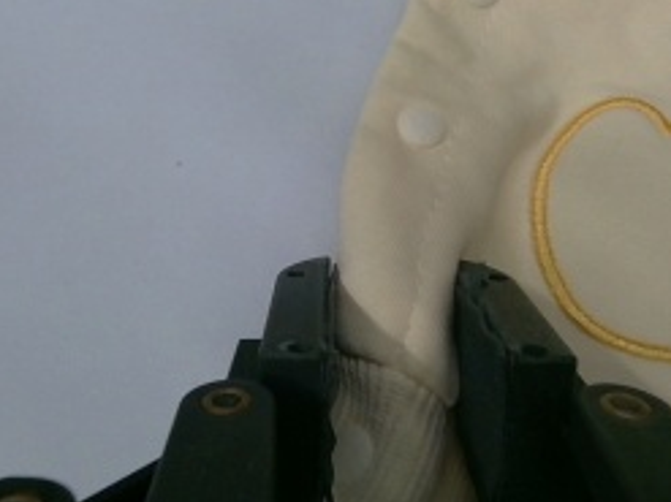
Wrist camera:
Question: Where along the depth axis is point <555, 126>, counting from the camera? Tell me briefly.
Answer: Around 4.5 inches.

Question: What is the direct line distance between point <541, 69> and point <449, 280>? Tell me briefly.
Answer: Around 2.1 inches, point to point.

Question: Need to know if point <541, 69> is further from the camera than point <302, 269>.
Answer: Yes

